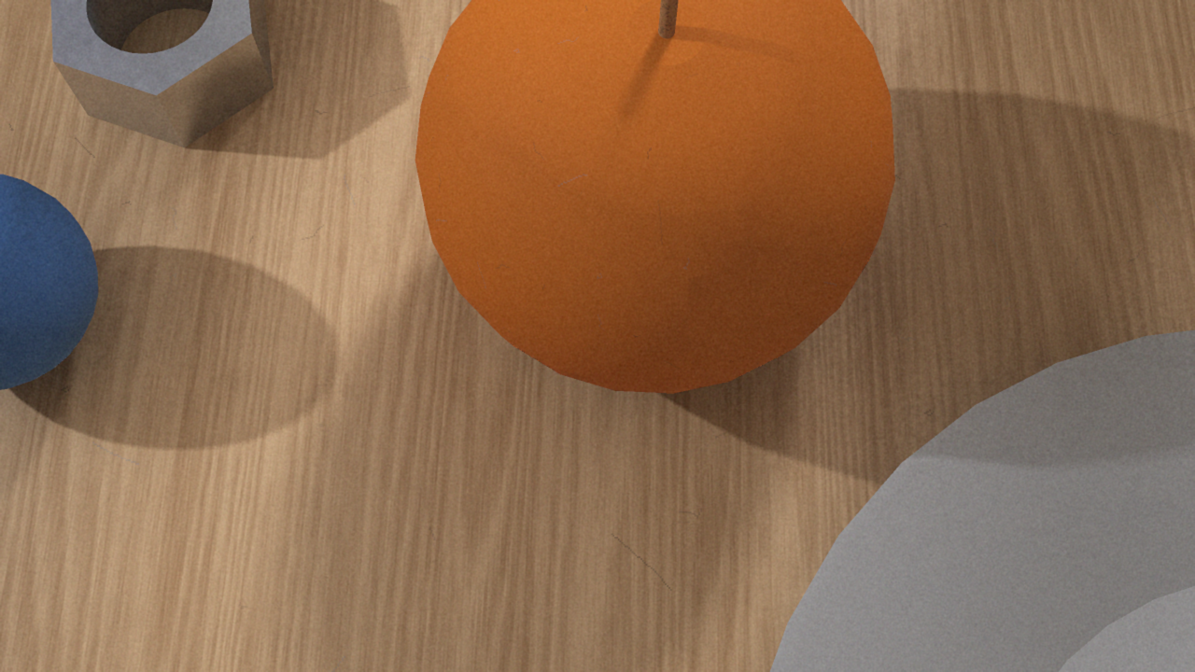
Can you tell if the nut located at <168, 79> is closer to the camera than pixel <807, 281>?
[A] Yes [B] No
[B]
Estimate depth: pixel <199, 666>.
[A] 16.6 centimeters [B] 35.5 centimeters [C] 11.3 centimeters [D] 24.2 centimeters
[D]
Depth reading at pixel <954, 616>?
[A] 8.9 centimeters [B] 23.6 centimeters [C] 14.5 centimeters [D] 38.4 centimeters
[B]
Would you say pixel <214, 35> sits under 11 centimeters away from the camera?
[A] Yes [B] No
[B]
